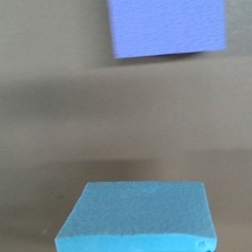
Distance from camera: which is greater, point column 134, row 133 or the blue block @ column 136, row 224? point column 134, row 133
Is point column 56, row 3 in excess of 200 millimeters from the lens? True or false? true
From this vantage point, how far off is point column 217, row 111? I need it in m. 0.241 meters
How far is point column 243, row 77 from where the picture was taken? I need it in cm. 23.3 centimeters
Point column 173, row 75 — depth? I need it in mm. 239 millimeters
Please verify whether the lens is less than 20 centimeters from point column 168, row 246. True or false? true
